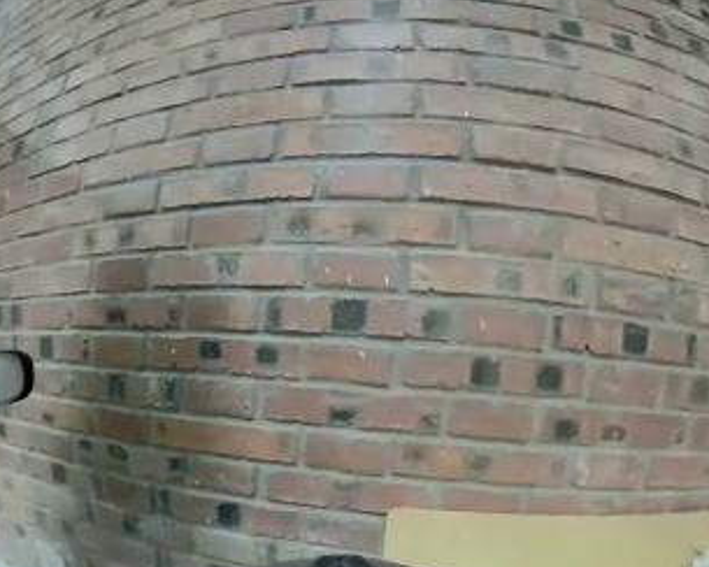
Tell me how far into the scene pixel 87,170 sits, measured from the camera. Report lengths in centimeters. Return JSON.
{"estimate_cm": 53.2}
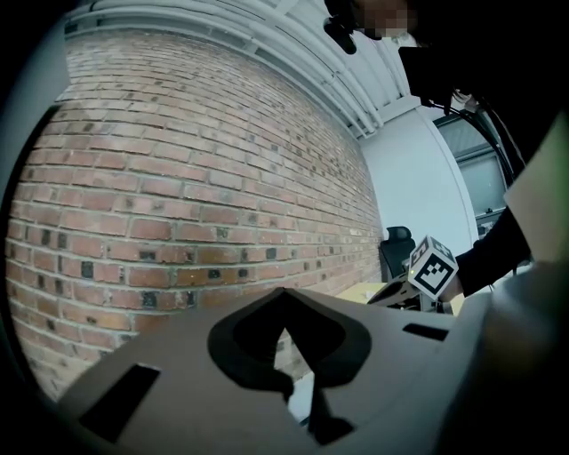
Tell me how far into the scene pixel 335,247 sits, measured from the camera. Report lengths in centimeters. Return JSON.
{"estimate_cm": 71.6}
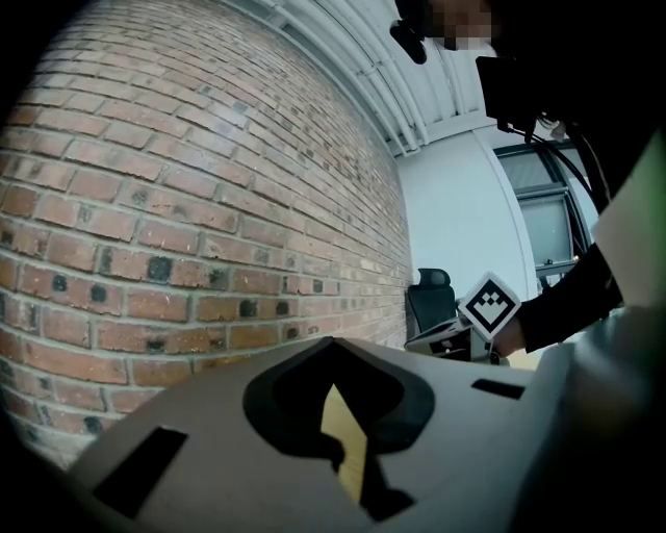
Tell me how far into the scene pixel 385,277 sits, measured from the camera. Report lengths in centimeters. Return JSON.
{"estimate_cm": 87.7}
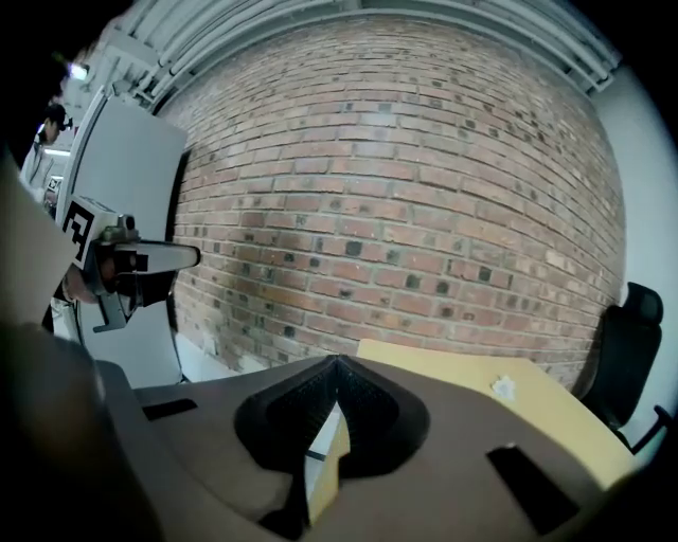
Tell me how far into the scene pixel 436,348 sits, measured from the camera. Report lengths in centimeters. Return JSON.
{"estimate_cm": 40.6}
